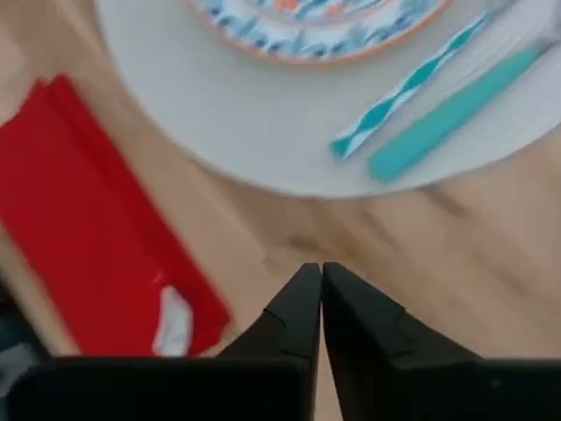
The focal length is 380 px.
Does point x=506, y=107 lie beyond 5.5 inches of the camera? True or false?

true

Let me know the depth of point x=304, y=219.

25.2 centimetres

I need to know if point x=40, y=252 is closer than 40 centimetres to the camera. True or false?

true

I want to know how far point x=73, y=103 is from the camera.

28.1 centimetres

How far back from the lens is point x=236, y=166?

25.9 centimetres

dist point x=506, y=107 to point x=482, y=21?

5.2 centimetres

